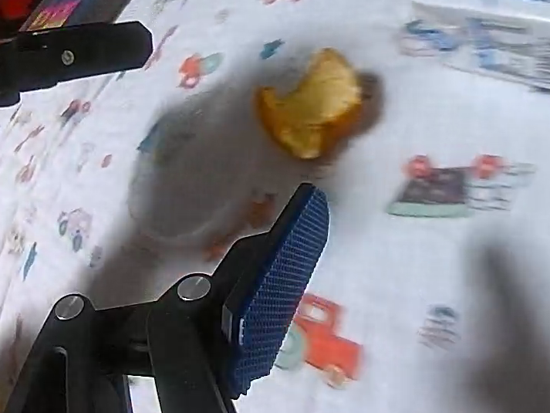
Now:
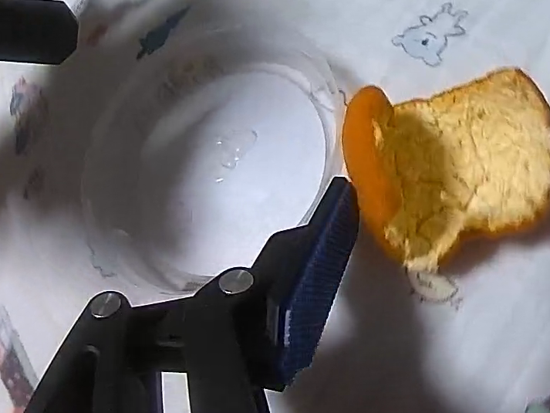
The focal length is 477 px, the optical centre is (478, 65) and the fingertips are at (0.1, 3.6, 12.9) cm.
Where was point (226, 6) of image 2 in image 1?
[183, 106]
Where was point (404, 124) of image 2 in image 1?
[289, 102]
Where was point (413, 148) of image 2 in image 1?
[291, 104]
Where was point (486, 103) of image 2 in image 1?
[322, 75]
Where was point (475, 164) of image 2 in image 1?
[323, 103]
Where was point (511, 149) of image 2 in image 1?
[337, 88]
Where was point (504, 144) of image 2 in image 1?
[333, 88]
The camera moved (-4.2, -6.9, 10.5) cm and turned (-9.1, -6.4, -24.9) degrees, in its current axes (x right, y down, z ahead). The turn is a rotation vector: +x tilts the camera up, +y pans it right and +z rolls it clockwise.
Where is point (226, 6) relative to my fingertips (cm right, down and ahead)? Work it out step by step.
Match in image 1: (183, 106)
Lens distortion: too large to triangulate
Depth by eye: about 18.0 cm
Right of the camera: about -10.6 cm
Down from the camera: about -2.5 cm
Offset = (right, down, depth) - fingertips = (-10.6, -2.5, 18.0) - (0.1, 3.6, 12.9) = (-10.7, -6.1, 5.1) cm
Between the fingers? no
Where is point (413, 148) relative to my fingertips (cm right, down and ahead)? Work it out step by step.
Match in image 1: (291, 104)
Lens distortion: small
With the camera's turn undone = (291, 104) rotated by (9.1, 6.4, 24.9) degrees = (364, -39)
Disparity in y = -39 - 148 = -187 px
Pixels from centre = -39 - 65 = -104 px
Depth = (focal length * move down - pixels from centre * move ahead) / disparity = (477 * (-6.9) - (-104) * 10.5) / (-187) = (-3291.3 - (-1092)) / (-187) = -2199.3 / (-187) = 11.8 cm
Right of the camera = (x - centre x) * depth / focal length = (413 - 478) * 11.8 / 477 = -1.6 cm
Down from the camera = (y - centre y) * depth / focal length = (148 - 65) * 11.8 / 477 = 2.1 cm
Offset = (right, down, depth) - fingertips = (-1.6, 2.1, 11.8) - (0.1, 3.6, 12.9) = (-1.7, -1.5, -1.1) cm
Between the fingers? maybe
